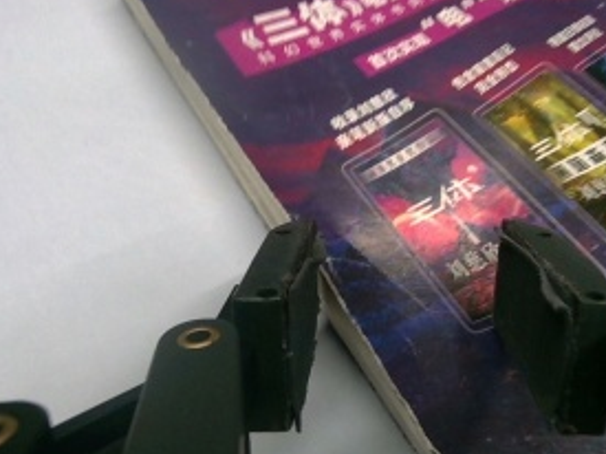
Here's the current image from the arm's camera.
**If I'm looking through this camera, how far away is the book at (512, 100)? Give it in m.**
Somewhere near 0.148 meters.

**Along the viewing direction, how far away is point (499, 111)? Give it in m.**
Roughly 0.145 meters from the viewpoint.

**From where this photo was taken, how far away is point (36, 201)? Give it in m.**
0.138 meters or so.

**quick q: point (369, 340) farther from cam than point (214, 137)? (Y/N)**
N

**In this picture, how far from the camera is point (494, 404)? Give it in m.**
I'd estimate 0.092 meters.

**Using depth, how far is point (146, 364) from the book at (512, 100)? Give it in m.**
0.130 meters or so.

